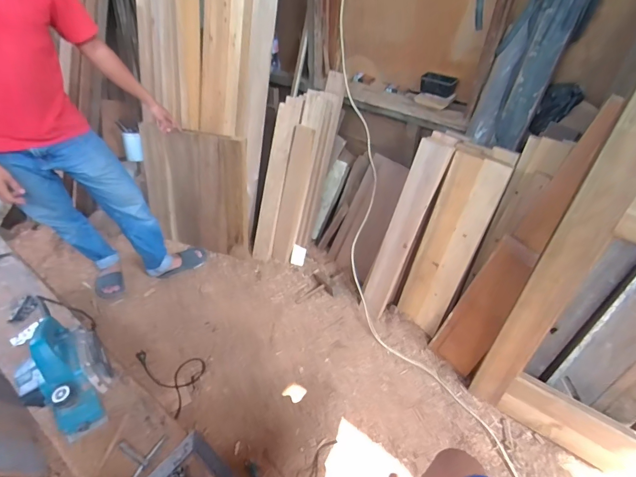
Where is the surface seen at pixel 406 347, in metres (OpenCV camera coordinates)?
(0.364, 0.449, 1.494)

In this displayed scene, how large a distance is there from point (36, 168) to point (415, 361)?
5.146ft

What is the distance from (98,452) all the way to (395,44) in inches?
71.27

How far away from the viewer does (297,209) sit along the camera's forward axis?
1766 millimetres

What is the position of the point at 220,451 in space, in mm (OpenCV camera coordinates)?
(-348, 756, 1296)

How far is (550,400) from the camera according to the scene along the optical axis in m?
1.18

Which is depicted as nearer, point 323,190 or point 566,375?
point 566,375

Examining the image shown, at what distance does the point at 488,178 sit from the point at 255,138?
1014mm

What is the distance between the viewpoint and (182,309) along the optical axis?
1.68 meters

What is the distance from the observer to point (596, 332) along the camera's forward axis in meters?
1.07

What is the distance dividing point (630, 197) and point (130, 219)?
5.500 feet

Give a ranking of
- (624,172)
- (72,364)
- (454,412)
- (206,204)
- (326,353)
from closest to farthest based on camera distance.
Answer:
(72,364) < (624,172) < (454,412) < (326,353) < (206,204)

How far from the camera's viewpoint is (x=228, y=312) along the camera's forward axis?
163.9 cm

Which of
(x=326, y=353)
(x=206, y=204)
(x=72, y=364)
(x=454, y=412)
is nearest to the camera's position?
(x=72, y=364)

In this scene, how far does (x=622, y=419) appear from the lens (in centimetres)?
114.5

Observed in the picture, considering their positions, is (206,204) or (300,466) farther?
(206,204)

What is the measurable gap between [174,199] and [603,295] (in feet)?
5.94

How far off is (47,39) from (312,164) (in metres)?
1.03

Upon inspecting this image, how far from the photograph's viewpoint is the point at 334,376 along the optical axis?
1408 millimetres

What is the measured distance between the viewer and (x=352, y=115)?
1.79 metres

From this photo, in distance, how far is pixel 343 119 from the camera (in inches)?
72.26

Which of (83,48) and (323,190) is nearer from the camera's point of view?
(83,48)

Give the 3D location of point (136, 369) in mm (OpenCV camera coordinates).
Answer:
(-718, 519, 1444)
